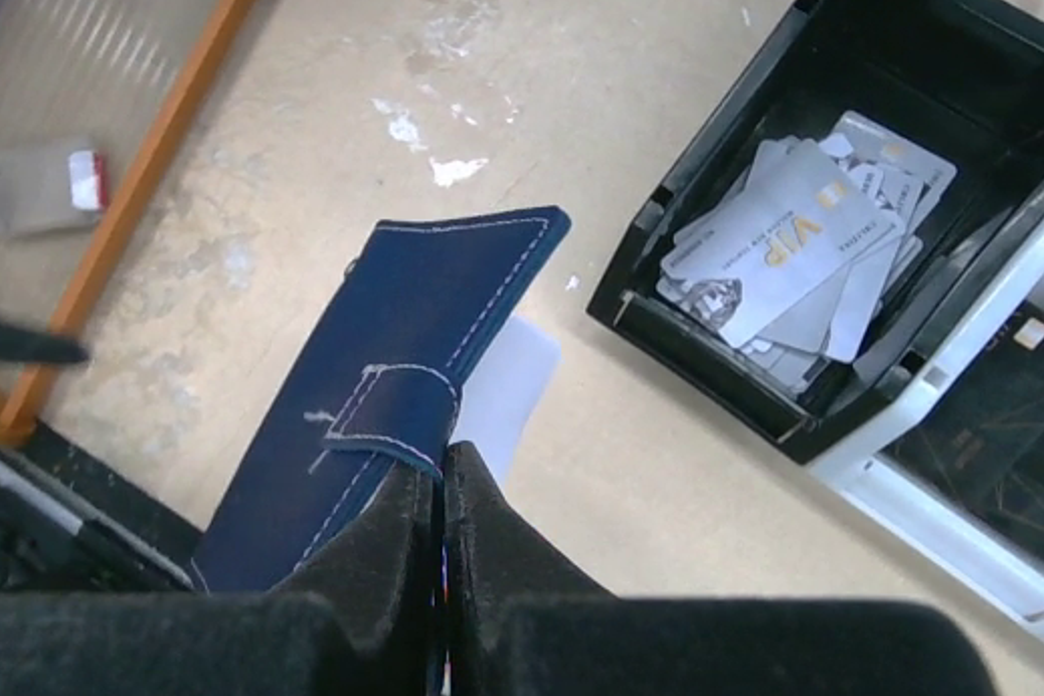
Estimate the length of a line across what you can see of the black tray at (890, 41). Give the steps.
True span ≈ 11.8 cm
Edges: (725, 97), (982, 289)
Apparent span = sqrt((982 - 725)^2 + (289 - 97)^2) = 321 px
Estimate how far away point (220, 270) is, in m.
0.456
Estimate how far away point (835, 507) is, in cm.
37.2
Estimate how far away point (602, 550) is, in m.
0.402
